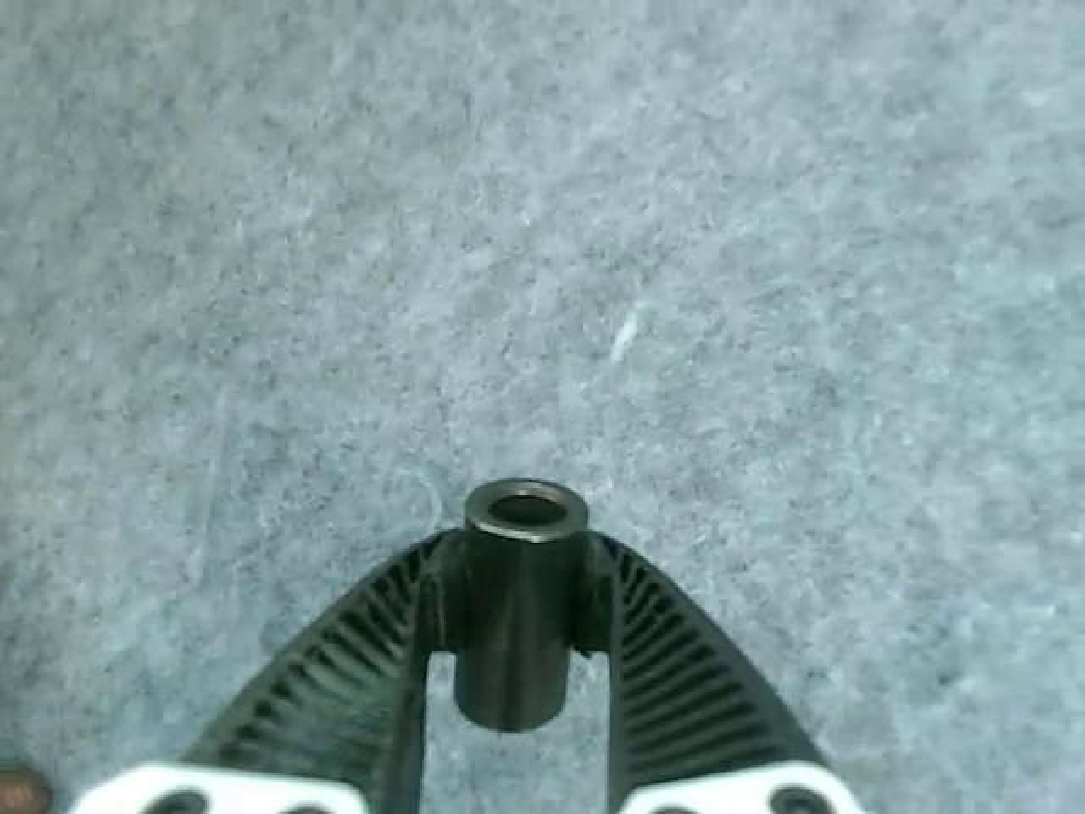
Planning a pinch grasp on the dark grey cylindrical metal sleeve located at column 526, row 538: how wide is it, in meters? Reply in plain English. To grasp the dark grey cylindrical metal sleeve located at column 526, row 538, the gripper must open about 0.016 m.
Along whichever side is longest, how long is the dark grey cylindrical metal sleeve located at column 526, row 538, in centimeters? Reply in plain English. The longest visible dimension of the dark grey cylindrical metal sleeve located at column 526, row 538 is 3.8 cm.
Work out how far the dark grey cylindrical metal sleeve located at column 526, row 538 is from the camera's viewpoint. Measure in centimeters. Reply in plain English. The distance from the camera to the dark grey cylindrical metal sleeve located at column 526, row 538 is 10.6 cm.
